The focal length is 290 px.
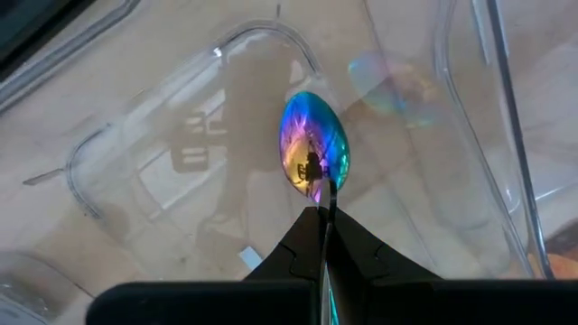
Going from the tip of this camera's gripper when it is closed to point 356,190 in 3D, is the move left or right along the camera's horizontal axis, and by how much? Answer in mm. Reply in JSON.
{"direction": "right", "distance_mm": 27}

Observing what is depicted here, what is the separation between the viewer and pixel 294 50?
14.4 cm

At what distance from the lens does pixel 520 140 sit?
173 mm

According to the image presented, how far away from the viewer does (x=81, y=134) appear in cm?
14.0

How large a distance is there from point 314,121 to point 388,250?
0.267 feet

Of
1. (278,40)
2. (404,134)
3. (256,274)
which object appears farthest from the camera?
(404,134)

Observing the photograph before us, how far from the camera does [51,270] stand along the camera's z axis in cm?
15.5

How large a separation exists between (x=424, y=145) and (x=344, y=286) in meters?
0.118

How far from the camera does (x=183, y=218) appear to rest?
0.520 feet

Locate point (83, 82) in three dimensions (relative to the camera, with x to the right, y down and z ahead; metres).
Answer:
(-0.096, -0.039, 0.134)

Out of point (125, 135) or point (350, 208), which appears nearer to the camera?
point (125, 135)

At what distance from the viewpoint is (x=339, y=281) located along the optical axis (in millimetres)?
81

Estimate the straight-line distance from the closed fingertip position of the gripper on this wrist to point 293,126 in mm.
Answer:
52

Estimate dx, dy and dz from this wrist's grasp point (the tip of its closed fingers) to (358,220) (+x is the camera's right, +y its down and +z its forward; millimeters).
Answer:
(30, 14, 64)

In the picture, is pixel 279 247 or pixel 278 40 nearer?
pixel 279 247

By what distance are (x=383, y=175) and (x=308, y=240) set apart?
10.4cm

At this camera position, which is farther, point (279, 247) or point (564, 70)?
point (564, 70)

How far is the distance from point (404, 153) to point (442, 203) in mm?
43

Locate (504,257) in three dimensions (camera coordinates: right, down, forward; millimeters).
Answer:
(144, 62, 196)

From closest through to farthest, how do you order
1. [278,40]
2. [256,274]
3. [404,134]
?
[256,274]
[278,40]
[404,134]

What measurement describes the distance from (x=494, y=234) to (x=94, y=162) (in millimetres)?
240

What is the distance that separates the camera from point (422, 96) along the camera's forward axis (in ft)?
0.520

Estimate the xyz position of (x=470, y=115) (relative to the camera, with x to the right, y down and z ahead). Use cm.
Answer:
(10.2, -2.9, 16.5)

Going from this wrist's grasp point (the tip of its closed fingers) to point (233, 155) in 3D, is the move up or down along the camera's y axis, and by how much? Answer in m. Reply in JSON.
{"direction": "up", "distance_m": 0.024}

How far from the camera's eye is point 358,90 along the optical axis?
0.503 ft

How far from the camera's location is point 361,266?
6.4 centimetres

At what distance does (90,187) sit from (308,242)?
12.8cm
